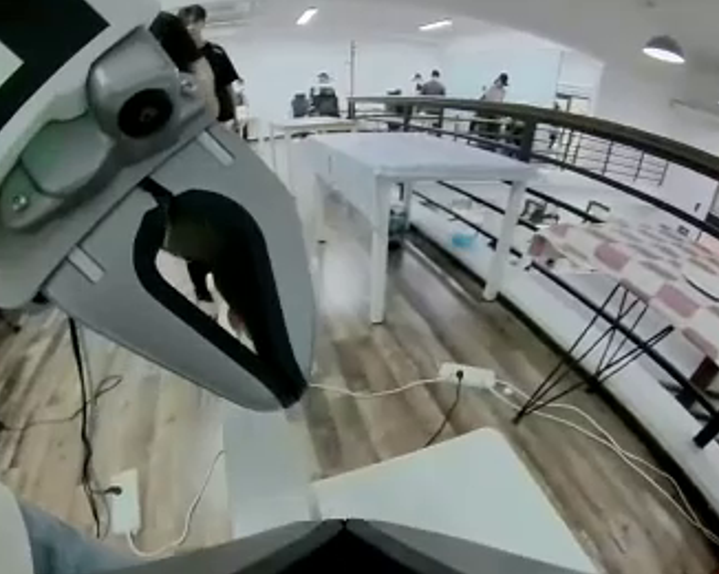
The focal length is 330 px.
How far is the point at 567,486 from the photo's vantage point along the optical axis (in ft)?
2.837

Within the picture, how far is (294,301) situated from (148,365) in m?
1.528

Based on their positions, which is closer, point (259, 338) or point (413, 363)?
point (259, 338)

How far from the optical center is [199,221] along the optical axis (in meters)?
0.125

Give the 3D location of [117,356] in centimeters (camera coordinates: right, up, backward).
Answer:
(-114.9, -29.0, -134.2)

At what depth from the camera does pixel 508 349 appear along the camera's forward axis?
144.8 cm

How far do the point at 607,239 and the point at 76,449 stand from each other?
1.808 meters

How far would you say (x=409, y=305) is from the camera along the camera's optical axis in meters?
1.754

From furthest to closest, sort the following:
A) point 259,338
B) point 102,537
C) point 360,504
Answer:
point 102,537
point 360,504
point 259,338

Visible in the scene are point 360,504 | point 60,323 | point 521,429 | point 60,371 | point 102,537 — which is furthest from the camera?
point 60,323

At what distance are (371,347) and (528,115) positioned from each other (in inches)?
54.16

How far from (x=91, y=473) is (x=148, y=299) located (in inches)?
50.71

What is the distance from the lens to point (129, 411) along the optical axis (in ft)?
3.550

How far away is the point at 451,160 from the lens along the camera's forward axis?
140.4cm

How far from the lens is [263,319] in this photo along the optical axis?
0.127 metres

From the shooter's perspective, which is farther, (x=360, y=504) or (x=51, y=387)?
(x=51, y=387)

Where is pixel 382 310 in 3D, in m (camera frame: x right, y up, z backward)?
(0.112, -0.110, -1.601)

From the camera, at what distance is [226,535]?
0.730 m

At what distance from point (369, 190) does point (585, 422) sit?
1.244 metres

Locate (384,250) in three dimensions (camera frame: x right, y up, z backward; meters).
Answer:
(0.108, 0.157, -1.442)

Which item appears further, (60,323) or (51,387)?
(60,323)

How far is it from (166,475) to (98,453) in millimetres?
321

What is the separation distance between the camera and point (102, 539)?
0.649 meters
